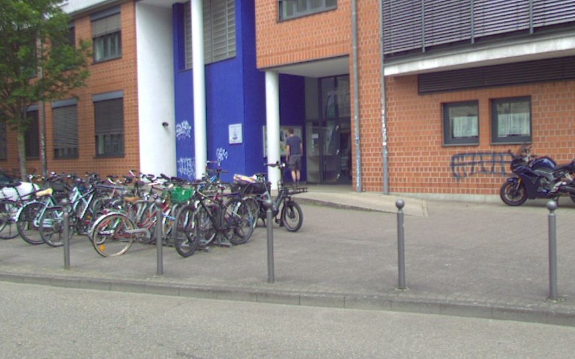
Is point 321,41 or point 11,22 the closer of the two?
point 321,41

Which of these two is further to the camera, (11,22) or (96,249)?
(11,22)

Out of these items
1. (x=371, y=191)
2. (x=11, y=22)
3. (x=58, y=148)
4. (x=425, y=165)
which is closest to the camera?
(x=425, y=165)

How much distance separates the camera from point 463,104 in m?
14.5

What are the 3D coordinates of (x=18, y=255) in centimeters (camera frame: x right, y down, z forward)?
(-413, 113, 995)

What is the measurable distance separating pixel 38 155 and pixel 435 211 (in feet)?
74.6

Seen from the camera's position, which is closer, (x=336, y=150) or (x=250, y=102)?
(x=250, y=102)

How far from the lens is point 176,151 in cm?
2436

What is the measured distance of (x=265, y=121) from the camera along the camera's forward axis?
2078 cm

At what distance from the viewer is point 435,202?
47.8ft

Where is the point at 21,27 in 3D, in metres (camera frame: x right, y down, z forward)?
(-8.68, -4.83, 20.83)

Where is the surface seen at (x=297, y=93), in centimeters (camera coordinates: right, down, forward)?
(34, -287, 2152)

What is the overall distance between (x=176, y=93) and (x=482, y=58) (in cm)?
1391

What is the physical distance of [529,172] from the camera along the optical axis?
12.4m

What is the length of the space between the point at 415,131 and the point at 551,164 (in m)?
3.78

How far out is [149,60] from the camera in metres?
24.4

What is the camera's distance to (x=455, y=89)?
14.5 meters

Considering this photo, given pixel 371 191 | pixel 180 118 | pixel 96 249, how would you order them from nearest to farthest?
pixel 96 249 → pixel 371 191 → pixel 180 118

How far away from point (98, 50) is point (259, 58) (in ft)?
33.7

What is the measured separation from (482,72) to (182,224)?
8.27 m

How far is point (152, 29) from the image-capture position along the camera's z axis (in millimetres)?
24507

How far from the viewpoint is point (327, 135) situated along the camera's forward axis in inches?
839

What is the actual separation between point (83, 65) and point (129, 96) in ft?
6.51
